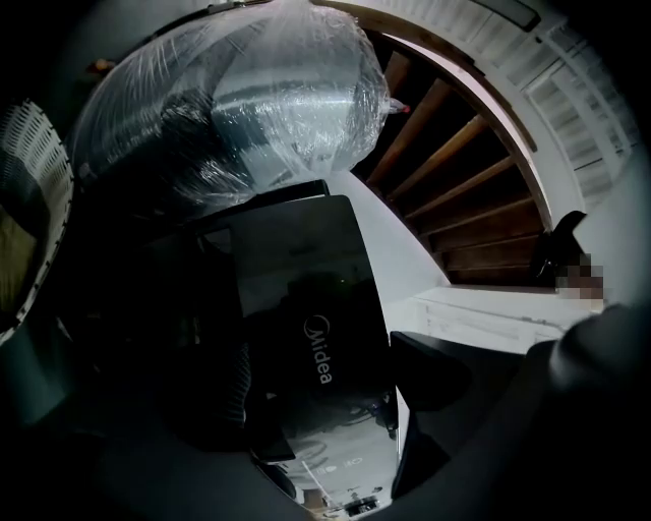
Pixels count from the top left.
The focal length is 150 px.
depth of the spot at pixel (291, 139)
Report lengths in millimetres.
315 millimetres.
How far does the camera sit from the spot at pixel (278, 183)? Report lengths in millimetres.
516 millimetres.
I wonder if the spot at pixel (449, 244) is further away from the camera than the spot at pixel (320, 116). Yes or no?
Yes.
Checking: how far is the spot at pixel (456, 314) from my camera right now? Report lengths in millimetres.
1564 millimetres.
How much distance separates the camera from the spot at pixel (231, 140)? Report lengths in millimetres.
263 millimetres.
